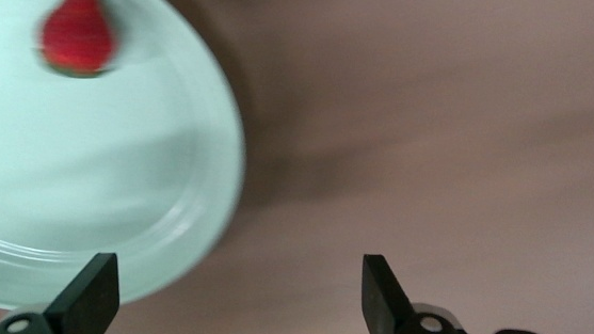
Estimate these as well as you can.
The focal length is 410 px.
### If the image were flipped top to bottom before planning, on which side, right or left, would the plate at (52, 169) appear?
Left

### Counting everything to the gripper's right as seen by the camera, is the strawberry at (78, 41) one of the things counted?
No

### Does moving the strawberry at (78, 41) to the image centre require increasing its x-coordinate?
Yes

